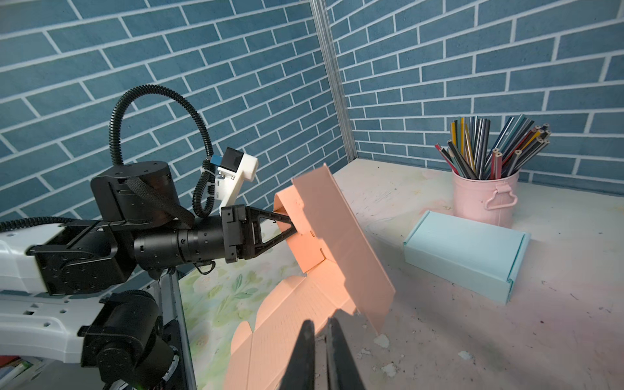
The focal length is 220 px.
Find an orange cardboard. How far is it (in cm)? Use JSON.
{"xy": [291, 305], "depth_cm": 28.3}
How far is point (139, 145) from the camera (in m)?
0.534
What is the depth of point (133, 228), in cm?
25.5
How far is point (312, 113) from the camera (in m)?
0.801
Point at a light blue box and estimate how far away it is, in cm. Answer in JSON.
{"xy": [477, 260], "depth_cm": 32.8}
